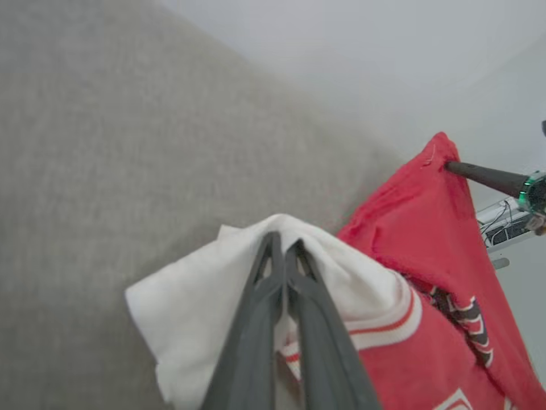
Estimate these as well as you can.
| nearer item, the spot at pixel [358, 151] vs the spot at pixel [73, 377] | the spot at pixel [73, 377] |
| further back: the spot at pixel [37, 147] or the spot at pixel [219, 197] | the spot at pixel [219, 197] |
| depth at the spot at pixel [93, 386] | 0.096m |
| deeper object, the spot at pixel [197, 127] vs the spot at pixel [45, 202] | the spot at pixel [197, 127] |
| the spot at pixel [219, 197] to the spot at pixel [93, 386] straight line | 0.100m |
